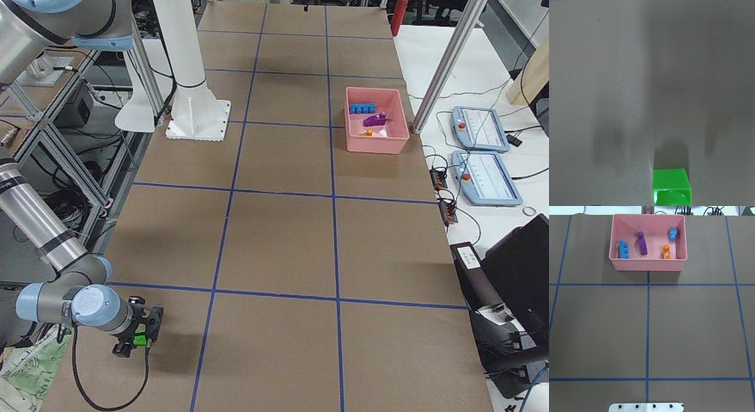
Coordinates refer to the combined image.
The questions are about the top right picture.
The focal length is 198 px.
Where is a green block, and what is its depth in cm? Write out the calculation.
Pixel: (671, 188)
Endpoints: (652, 187), (690, 187)
Size in the image = 690 - 652 = 38 px
True size: about 3.2 cm
Distance from the camera = focal length * true size / size in the image = 198 * 3.2 / 38 = 16.7 cm
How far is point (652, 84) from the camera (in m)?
0.192
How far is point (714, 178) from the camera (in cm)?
19.7
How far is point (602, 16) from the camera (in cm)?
18.9
